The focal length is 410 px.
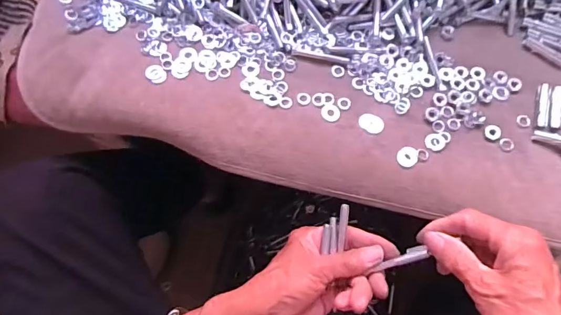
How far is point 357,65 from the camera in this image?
401mm

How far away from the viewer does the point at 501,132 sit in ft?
1.261

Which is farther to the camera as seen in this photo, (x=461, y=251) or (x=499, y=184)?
(x=499, y=184)

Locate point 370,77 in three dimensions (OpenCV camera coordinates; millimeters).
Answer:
(87, -78, 398)

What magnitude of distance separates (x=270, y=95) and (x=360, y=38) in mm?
110

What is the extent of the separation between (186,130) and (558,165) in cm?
34.4

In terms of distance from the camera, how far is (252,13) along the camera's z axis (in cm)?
40.3

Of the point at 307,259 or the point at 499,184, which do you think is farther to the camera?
the point at 499,184

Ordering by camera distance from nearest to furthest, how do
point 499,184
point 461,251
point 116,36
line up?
point 461,251
point 499,184
point 116,36

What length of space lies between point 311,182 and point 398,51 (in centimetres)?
16.0

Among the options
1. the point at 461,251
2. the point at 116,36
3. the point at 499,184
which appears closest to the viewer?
the point at 461,251

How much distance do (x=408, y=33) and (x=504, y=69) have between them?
102 millimetres

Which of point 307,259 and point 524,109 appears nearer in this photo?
point 307,259

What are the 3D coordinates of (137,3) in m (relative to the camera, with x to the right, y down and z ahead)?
(-0.146, -0.158, 0.418)

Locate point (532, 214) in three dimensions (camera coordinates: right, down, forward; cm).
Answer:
(22.1, 5.0, 35.8)

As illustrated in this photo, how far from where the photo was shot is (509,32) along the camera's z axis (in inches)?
16.30

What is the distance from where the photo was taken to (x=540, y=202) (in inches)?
14.24

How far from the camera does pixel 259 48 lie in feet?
1.325

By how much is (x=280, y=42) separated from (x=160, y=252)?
48.1cm

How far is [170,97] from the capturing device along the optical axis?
387mm

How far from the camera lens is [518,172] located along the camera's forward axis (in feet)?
1.223

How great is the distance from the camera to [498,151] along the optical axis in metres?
0.380

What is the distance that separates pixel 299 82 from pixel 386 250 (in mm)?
175
